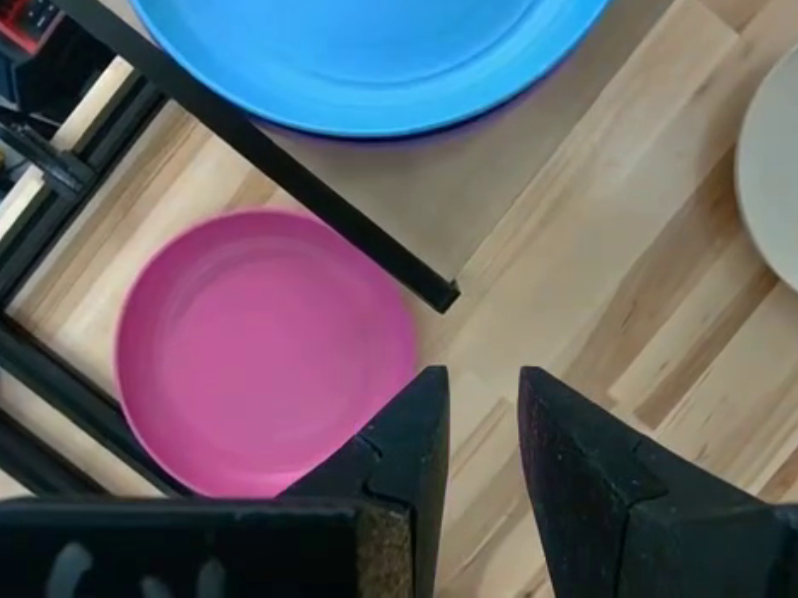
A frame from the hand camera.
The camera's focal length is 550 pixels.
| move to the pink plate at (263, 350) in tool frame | Left: 13.3 cm, down: 11.0 cm and forward: 24.8 cm. |
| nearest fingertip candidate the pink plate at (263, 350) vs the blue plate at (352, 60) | The blue plate. |
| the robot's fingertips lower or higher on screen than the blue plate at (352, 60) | Lower. |
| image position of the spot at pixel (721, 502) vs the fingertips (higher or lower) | Lower. |
